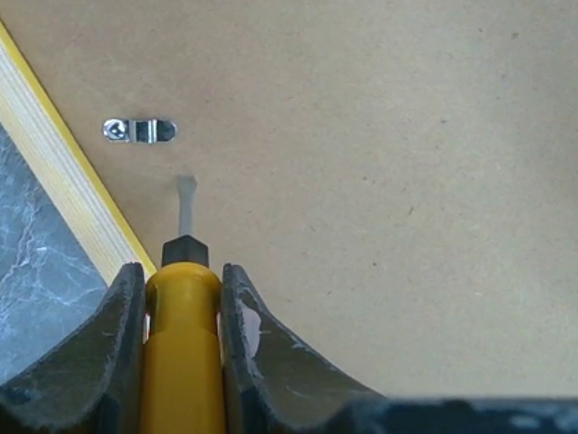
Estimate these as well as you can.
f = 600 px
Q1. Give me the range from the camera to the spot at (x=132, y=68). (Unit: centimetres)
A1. 18.5 cm

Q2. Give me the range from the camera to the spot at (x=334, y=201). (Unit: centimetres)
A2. 21.1 cm

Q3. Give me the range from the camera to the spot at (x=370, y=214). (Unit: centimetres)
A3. 21.4 cm

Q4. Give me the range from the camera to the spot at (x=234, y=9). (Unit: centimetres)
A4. 18.5 cm

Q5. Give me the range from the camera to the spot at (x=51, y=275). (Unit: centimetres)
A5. 21.2 cm

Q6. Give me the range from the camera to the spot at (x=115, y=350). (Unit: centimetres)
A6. 8.9 cm

